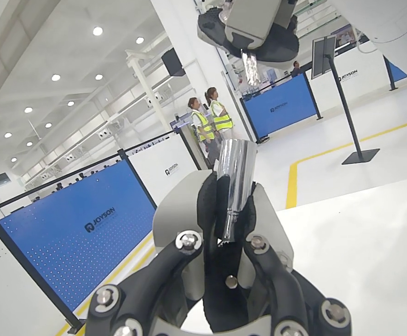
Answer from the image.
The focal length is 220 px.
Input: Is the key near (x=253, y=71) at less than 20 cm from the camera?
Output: Yes.
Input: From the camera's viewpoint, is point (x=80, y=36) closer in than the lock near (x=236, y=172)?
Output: No.
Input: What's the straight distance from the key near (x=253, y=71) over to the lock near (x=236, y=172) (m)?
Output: 0.053
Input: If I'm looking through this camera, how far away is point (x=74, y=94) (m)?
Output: 5.690
